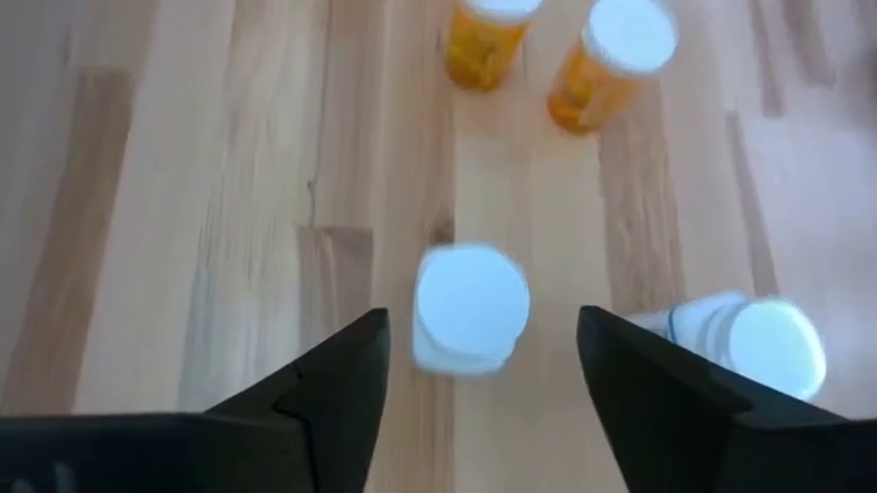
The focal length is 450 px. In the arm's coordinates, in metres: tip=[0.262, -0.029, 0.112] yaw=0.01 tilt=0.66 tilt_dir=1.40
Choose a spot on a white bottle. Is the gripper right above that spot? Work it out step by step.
White bottle: at (470, 289)
Going straight down, the gripper lands at: (458, 343)
Gap right in the image ≈ 0.004 m
Gap up in the image ≈ 0.018 m
Image right, in the arm's axes = (cos(yaw), sin(yaw)) = (cos(0.01), sin(0.01)) = (1.000, 0.010)
Image up, in the arm's axes = (-sin(yaw), cos(yaw)) = (-0.010, 1.000)
Move = gap right × image right + gap up × image up = 0.004 × (1.000, 0.010) + 0.018 × (-0.010, 1.000) = (0.004, 0.018) m
New position = tip + move = (0.262, -0.029) + (0.004, 0.018) = (0.266, -0.011) m
Distance to move = √(0.004² + 0.018²) = 0.018 m
Lined up (within 0.02 m)? 0.018 < 0.02, so yes
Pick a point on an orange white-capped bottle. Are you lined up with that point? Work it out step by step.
Orange white-capped bottle: at (622, 49)
Going straight down, the gripper lands at: (458, 343)
Gap right in the image ≈ 0.082 m
Gap up in the image ≈ 0.137 m
Image right, in the arm's axes = (cos(yaw), sin(yaw)) = (cos(0.01), sin(0.01)) = (1.000, 0.010)
Image up, in the arm's axes = (-sin(yaw), cos(yaw)) = (-0.010, 1.000)
Move = gap right × image right + gap up × image up = 0.082 × (1.000, 0.010) + 0.137 × (-0.010, 1.000) = (0.081, 0.138) m
New position = tip + move = (0.262, -0.029) + (0.081, 0.138) = (0.343, 0.109) m
Distance to move = √(0.081² + 0.138²) = 0.160 m
Lined up (within 0.02 m)? 0.160 ≥ 0.02, so no
